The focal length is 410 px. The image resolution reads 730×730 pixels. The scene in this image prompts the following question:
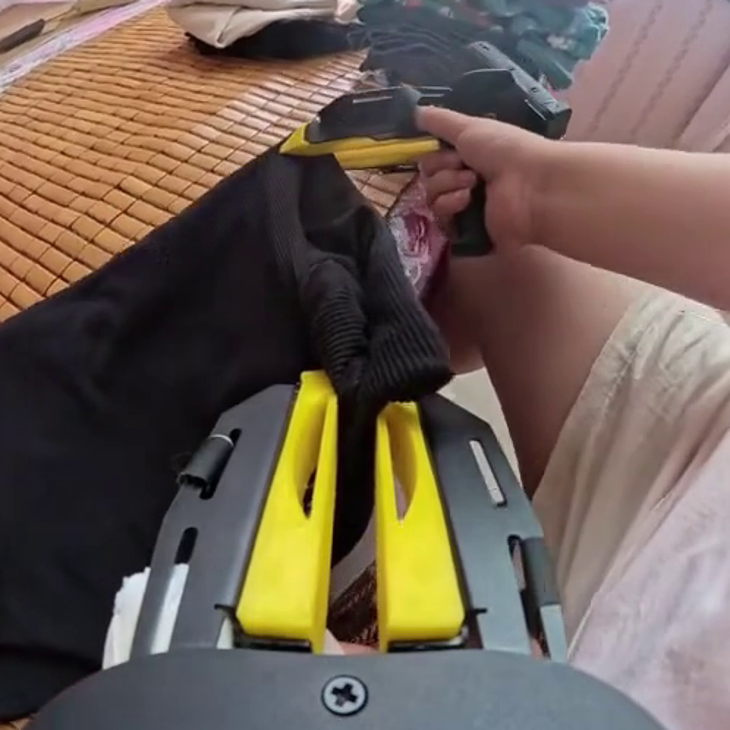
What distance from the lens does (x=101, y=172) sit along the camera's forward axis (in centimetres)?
42.5

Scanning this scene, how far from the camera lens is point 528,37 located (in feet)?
1.40

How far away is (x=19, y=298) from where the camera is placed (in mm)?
336

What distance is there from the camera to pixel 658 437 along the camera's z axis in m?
0.20

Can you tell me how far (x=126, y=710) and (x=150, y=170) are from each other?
535 millimetres

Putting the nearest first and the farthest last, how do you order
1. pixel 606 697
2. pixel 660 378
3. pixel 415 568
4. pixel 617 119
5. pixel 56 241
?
pixel 606 697
pixel 415 568
pixel 660 378
pixel 56 241
pixel 617 119

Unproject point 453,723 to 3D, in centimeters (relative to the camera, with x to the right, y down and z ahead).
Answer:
(1.2, 4.6, 4.0)

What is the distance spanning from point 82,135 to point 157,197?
233 mm

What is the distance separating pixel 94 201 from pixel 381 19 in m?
0.47

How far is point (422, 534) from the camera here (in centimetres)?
7.3

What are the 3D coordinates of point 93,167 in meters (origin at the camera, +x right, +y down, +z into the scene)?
(-0.352, -0.257, 0.429)

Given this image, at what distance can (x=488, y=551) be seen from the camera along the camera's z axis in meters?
0.07

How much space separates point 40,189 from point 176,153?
0.19 meters

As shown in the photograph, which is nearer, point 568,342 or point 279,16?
point 568,342

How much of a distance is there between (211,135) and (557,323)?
46.9 centimetres

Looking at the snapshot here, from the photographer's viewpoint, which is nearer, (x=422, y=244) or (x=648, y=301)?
(x=648, y=301)

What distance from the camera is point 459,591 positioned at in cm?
6.4

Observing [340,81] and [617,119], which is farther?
[617,119]

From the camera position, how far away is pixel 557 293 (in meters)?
0.30

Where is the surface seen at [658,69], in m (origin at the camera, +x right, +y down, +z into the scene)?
(0.912, -0.919, 0.881)

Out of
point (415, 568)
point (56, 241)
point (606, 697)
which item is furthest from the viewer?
point (56, 241)

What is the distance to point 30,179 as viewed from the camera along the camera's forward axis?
412 mm

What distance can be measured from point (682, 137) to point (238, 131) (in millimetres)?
1406
